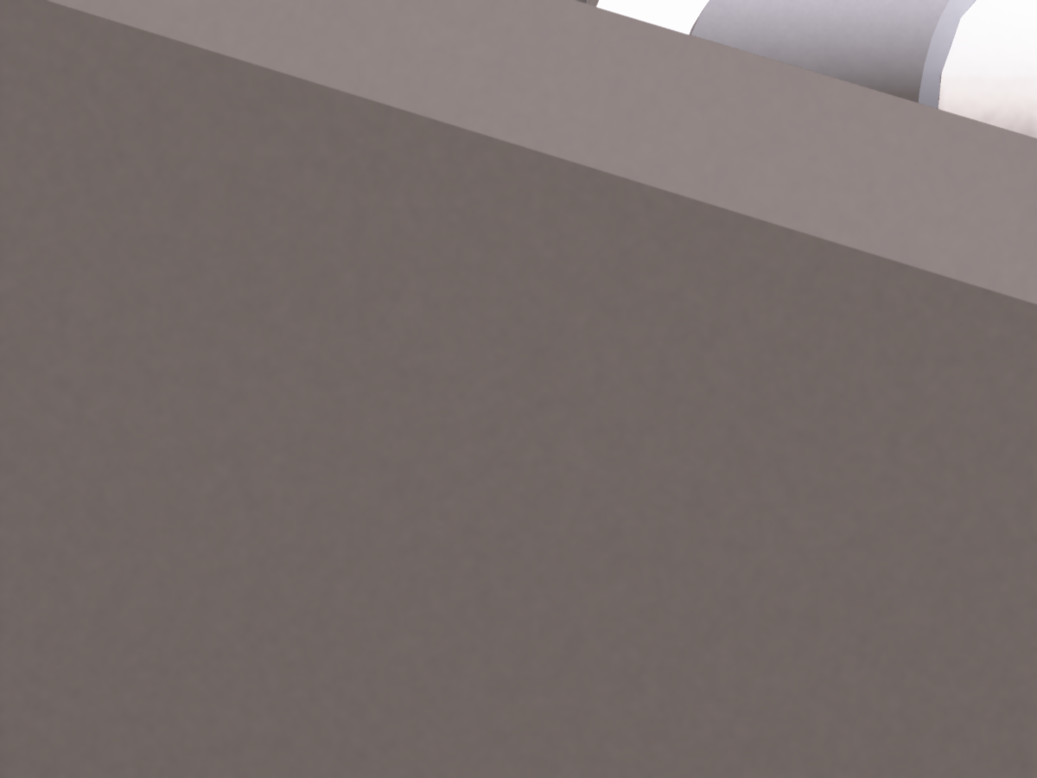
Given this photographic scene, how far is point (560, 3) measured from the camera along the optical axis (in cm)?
45.9

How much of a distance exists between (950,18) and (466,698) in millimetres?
314

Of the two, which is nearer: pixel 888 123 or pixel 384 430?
pixel 888 123

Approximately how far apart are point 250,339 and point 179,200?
1.19 inches

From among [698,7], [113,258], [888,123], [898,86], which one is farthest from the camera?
[698,7]

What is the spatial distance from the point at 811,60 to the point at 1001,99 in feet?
0.147

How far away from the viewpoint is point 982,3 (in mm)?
864

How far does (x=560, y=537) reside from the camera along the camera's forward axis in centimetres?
53.1

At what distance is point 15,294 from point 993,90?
362mm

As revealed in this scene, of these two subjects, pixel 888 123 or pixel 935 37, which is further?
pixel 935 37

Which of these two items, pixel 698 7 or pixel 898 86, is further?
pixel 698 7

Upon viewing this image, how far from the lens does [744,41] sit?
34.64 inches

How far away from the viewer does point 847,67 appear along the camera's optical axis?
864 mm

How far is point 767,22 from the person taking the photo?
0.880 metres

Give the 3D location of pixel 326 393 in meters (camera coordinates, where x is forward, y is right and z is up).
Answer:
(0.520, -0.024, -0.001)

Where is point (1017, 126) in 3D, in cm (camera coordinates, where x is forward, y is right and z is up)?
(84.4, 10.2, 5.4)

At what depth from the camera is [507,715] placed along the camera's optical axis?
1.928 ft

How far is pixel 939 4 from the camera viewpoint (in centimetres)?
86.2

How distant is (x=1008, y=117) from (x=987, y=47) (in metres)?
0.017

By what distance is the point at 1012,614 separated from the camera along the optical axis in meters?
0.503

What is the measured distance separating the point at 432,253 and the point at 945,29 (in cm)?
39.7

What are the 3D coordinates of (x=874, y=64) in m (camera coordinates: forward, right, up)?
(0.860, 0.075, 0.068)

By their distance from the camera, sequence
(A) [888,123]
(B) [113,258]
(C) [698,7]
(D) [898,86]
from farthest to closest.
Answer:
(C) [698,7] > (D) [898,86] > (B) [113,258] > (A) [888,123]
